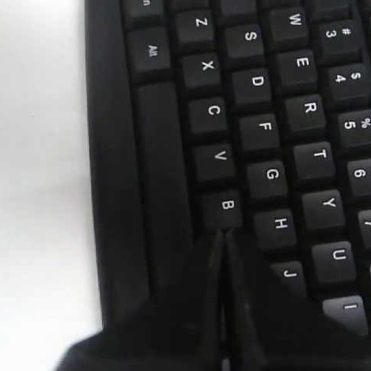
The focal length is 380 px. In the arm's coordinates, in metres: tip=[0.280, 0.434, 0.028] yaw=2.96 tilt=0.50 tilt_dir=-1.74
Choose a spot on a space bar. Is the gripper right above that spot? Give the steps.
Space bar: pixel (157, 154)
Going straight down, the gripper lands at: (222, 269)
Gap right in the image ~ -0.026 m
Gap up in the image ~ 0.043 m
Image right, in the arm's axes = (cos(yaw), sin(yaw)) = (cos(2.96), sin(2.96)) = (-0.984, 0.181)
Image up, in the arm's axes = (-sin(yaw), cos(yaw)) = (-0.181, -0.984)
Move = gap right * image right + gap up * image up = -0.026 * (-0.984, 0.181) + 0.043 * (-0.181, -0.984) = (0.018, -0.047) m
New position = tip + move = (0.280, 0.434) + (0.018, -0.047) = (0.298, 0.387) m
Length of the move = sqrt(0.018**2 + (-0.047)**2) = 0.050 m
Lined up (within 0.02 m)? 0.050 >= 0.02, so no
